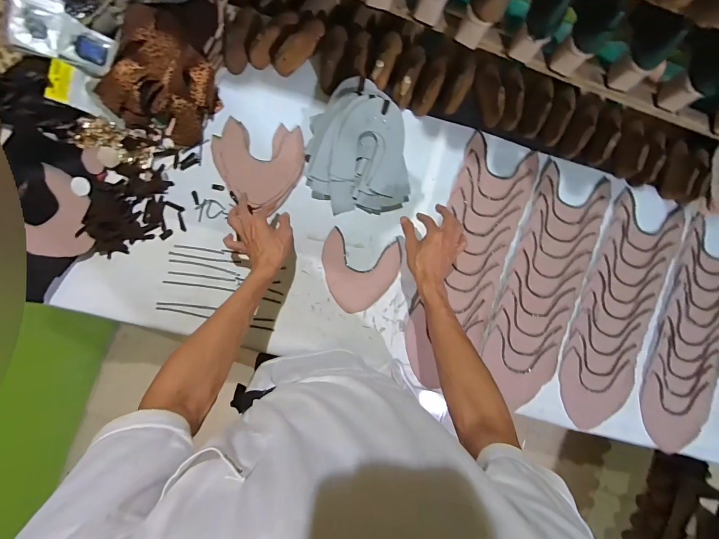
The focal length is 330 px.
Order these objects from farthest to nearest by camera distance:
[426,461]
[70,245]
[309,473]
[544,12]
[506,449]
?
1. [70,245]
2. [544,12]
3. [506,449]
4. [426,461]
5. [309,473]

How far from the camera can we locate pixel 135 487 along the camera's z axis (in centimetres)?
25.0

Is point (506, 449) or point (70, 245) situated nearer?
point (506, 449)

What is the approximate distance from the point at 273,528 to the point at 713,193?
3.559ft

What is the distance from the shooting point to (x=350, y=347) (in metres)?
0.70

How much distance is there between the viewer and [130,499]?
9.43 inches

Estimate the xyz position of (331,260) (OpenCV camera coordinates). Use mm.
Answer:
(-60, -21, 710)

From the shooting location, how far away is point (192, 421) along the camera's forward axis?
0.37 meters

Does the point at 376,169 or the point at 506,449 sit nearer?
the point at 506,449

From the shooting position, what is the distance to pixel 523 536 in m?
0.25

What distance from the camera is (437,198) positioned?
2.374 feet

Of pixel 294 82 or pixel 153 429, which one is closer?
pixel 153 429

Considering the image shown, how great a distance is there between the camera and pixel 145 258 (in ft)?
2.22

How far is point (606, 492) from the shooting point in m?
1.59

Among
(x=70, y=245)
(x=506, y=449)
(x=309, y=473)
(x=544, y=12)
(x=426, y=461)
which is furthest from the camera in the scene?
(x=70, y=245)

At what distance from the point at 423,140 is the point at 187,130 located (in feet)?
1.58

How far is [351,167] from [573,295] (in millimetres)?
563

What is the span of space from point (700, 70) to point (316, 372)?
0.85 m

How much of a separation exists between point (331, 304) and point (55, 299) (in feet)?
1.77

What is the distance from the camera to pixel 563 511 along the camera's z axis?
0.30 m

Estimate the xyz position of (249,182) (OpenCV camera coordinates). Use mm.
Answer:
(-229, -182, 695)

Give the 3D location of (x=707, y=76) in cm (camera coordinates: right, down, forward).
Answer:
(60.2, -33.4, 57.5)

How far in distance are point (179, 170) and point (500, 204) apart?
685mm
